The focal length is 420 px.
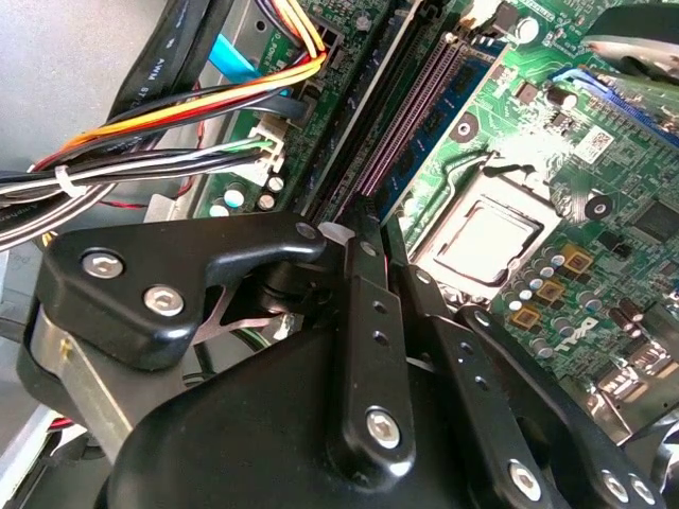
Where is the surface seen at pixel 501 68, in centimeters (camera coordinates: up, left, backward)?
(6.7, -6.0, -15.2)

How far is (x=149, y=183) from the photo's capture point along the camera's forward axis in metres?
0.187

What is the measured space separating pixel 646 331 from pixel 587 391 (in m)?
0.051

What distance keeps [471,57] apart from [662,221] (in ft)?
0.397

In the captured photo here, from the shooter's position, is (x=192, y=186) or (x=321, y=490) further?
(x=192, y=186)

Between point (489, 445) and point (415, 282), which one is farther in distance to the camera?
point (415, 282)

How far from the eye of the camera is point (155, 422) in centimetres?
5.9

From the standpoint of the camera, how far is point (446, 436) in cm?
7.8

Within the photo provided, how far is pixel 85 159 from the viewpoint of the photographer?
116 mm

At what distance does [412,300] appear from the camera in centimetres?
11.6

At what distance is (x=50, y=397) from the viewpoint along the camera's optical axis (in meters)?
0.079

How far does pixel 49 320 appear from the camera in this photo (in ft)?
0.235

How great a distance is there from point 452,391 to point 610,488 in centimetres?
3.2

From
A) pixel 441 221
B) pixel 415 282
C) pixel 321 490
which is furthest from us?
pixel 441 221

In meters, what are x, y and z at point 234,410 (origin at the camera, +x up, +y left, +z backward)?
(-0.025, 0.016, -0.066)

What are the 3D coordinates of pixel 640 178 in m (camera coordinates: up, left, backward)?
(0.031, -0.129, -0.177)

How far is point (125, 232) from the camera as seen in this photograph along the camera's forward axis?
0.084 m

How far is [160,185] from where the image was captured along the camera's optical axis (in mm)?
186

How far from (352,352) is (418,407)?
18 mm

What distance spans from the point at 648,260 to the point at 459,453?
0.590ft

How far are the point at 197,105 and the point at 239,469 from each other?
0.293 ft

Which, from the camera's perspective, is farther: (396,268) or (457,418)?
(396,268)

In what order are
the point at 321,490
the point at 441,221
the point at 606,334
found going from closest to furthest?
the point at 321,490
the point at 441,221
the point at 606,334
